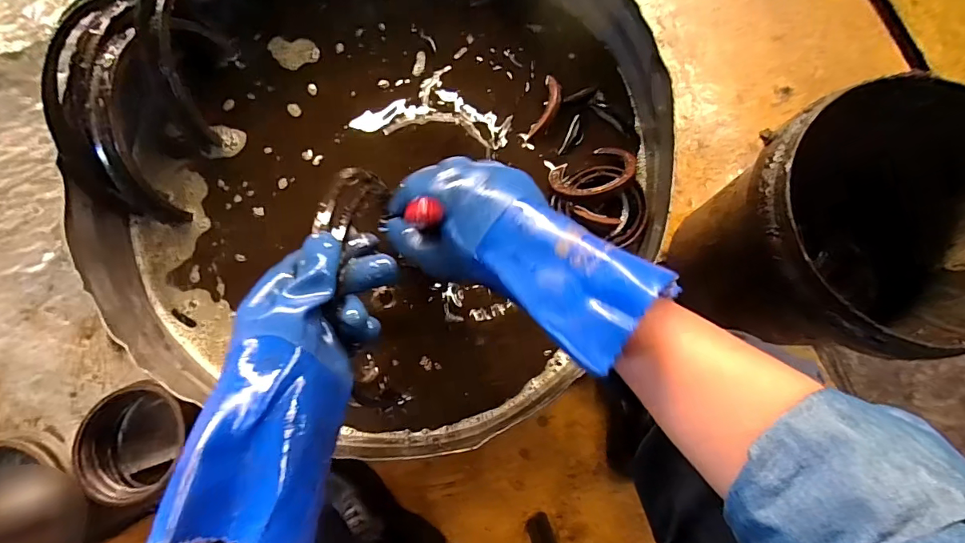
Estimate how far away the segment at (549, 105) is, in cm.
51.0
